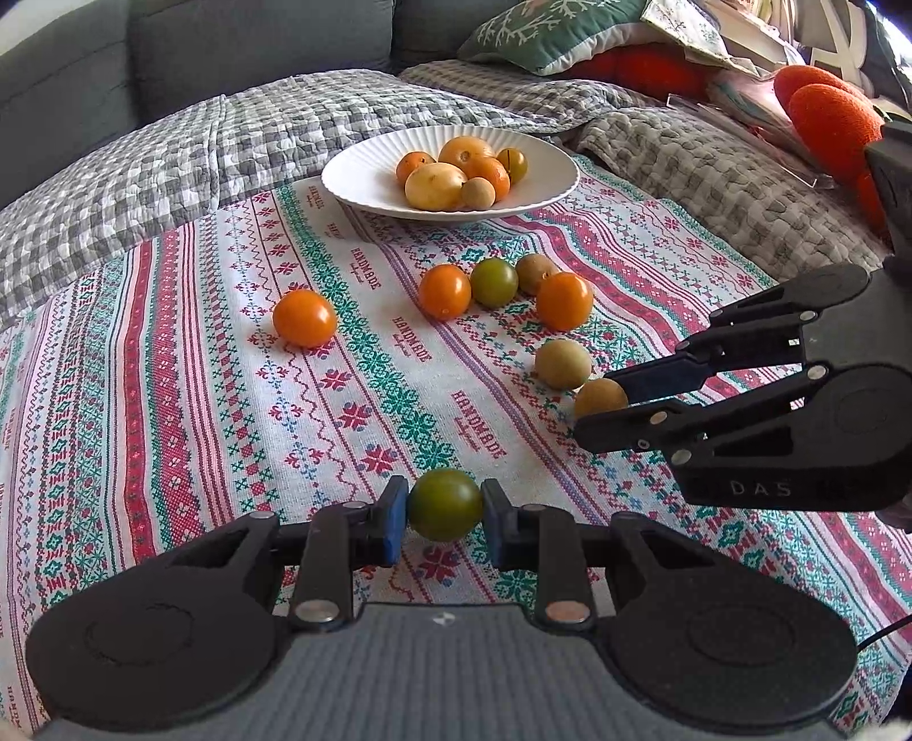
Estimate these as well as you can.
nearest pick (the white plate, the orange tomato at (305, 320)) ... orange tomato
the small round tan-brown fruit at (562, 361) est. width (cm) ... 3.0
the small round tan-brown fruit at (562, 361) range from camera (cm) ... 20.4
